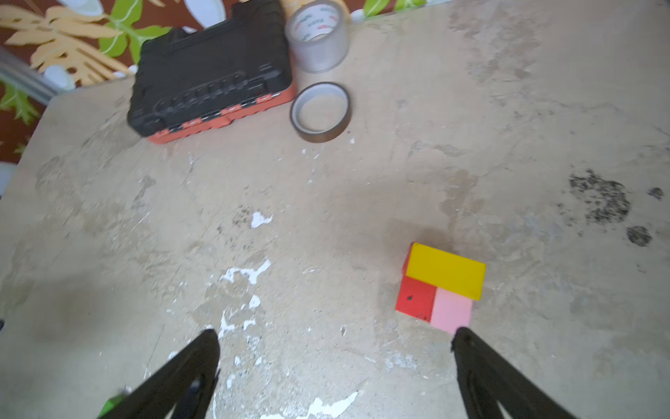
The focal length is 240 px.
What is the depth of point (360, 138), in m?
0.329
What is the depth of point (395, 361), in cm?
23.6
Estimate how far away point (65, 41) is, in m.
0.478
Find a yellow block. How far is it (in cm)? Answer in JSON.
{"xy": [438, 268], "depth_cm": 20.2}
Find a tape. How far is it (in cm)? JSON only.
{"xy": [324, 88], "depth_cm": 35.9}
